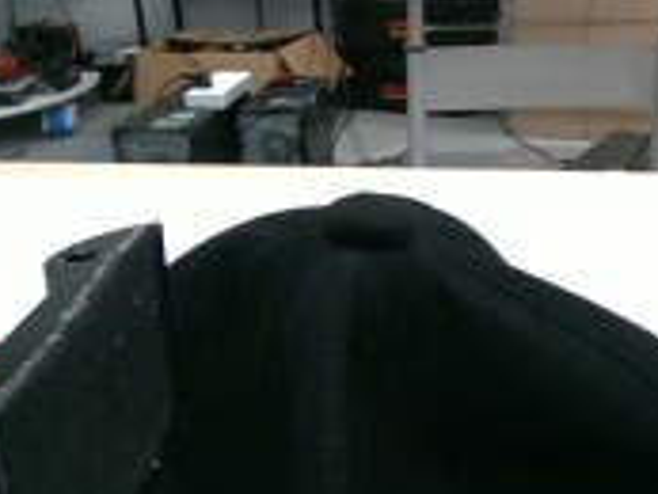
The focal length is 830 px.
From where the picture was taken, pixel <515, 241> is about 0.4m away.
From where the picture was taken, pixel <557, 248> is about 0.4m away.
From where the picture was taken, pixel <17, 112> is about 2.8m away.
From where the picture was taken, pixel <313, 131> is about 1.9m away.
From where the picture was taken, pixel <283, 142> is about 1.8m away.
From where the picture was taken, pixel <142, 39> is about 3.3m away.
